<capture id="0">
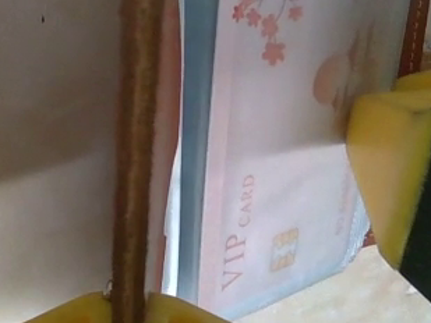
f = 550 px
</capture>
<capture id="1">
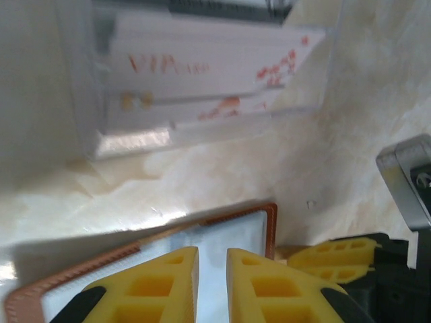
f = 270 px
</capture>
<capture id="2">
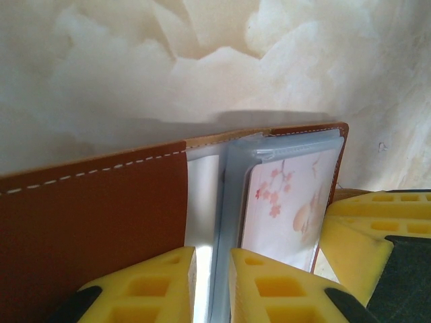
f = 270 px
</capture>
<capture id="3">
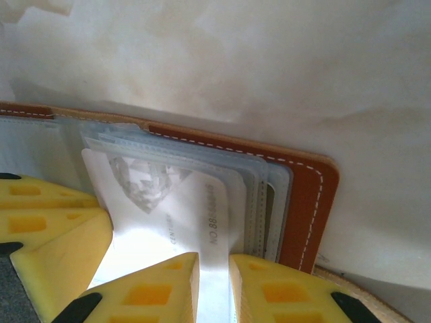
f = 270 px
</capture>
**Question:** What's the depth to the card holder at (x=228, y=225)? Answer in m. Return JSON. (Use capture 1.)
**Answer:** {"value_m": 0.162}

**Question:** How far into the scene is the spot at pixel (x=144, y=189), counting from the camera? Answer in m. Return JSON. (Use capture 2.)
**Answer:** {"value_m": 0.074}

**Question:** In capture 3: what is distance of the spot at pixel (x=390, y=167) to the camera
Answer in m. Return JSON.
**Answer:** {"value_m": 0.063}

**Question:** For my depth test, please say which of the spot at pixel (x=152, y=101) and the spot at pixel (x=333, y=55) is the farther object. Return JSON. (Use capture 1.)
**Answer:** {"value": "spot at pixel (x=333, y=55)"}

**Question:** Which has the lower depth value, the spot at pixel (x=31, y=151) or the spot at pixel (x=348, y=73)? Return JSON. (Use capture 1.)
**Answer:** {"value": "spot at pixel (x=31, y=151)"}

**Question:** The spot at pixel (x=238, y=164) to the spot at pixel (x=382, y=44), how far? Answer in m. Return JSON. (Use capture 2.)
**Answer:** {"value_m": 0.115}

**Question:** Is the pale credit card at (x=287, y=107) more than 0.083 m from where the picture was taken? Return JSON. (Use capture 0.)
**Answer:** {"value": true}

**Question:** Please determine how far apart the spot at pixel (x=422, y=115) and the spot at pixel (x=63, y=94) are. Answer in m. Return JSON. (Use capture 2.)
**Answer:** {"value_m": 0.252}

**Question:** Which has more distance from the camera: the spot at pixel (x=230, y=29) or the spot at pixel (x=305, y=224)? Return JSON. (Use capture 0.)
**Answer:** {"value": "spot at pixel (x=305, y=224)"}

